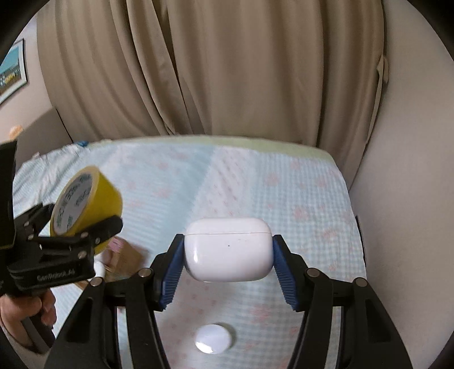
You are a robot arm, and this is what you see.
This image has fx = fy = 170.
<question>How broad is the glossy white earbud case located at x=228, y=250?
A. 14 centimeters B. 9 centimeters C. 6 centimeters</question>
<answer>C</answer>
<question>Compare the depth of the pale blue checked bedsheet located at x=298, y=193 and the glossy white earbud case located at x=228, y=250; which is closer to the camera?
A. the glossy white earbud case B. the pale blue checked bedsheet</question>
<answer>A</answer>
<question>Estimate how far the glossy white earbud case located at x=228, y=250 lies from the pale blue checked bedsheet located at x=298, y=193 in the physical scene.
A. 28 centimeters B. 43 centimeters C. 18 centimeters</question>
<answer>B</answer>
